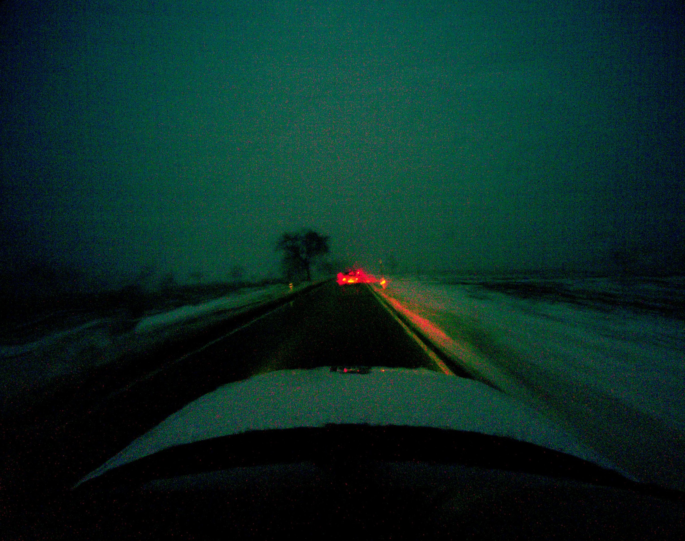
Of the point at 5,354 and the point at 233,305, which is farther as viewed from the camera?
the point at 233,305

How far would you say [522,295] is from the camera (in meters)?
13.4

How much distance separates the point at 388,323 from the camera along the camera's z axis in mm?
7262

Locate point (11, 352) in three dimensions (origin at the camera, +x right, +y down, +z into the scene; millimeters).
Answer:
(-8206, 2013, 6263)

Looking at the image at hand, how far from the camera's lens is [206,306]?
14057 millimetres

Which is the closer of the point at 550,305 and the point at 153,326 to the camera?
the point at 153,326

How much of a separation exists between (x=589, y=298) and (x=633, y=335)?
7330mm

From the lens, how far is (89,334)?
7.84 meters

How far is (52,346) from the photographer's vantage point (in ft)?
20.5

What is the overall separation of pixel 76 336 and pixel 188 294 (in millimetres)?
16799

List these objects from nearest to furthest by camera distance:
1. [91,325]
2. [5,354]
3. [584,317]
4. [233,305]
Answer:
[5,354] → [584,317] → [91,325] → [233,305]

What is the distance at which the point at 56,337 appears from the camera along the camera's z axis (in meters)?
7.76

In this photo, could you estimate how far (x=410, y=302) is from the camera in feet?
38.0

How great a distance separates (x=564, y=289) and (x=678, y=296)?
4.45 meters

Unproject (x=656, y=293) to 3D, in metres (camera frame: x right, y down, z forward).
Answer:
(16.31, 1.26, 13.54)

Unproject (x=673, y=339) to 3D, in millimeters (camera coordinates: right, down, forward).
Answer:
(6932, 1471, 5444)

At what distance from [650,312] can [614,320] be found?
2.45 meters

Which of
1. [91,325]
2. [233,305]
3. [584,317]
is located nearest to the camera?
[584,317]

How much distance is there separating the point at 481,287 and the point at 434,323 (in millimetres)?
13177

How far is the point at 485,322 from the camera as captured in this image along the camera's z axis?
7.33 metres

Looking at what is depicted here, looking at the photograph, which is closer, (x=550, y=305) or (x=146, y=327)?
(x=146, y=327)

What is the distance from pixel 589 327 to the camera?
21.8 feet

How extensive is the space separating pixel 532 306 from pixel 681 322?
372cm
